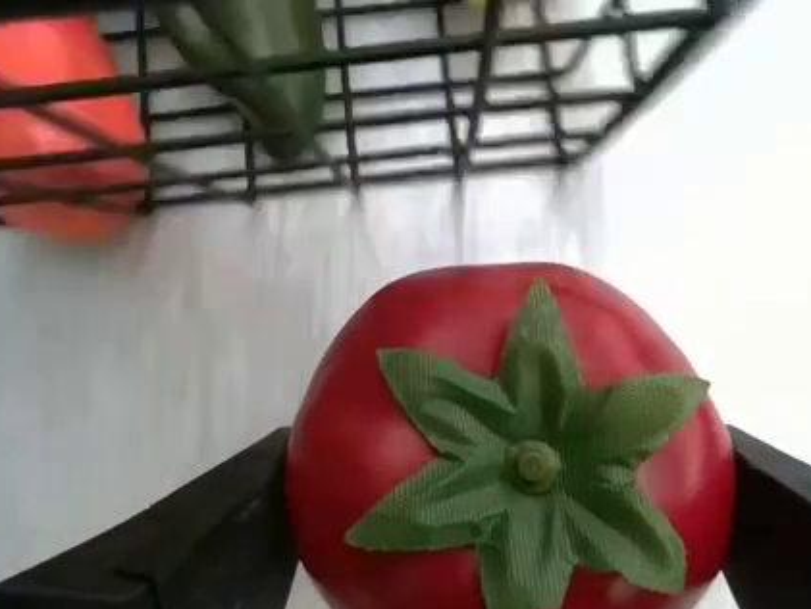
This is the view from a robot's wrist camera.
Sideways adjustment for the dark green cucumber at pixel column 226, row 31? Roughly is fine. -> 0.06 meters left
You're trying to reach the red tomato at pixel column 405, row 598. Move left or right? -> Left
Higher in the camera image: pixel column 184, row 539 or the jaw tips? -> The jaw tips
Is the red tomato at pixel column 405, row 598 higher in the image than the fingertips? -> No
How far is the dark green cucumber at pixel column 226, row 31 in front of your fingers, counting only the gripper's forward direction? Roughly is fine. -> About 0.07 meters
